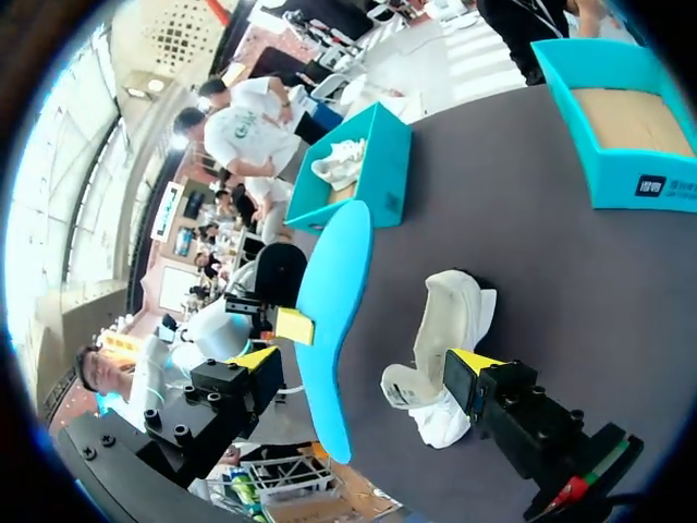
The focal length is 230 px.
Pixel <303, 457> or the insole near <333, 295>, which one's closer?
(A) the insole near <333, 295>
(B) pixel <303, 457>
A
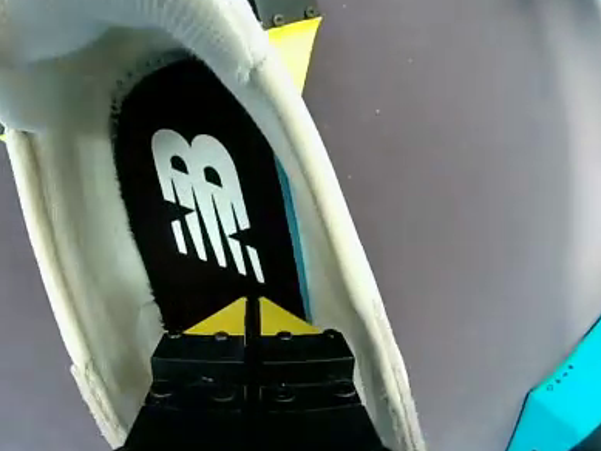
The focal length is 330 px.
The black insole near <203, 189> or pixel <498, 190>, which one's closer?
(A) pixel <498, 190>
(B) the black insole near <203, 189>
B
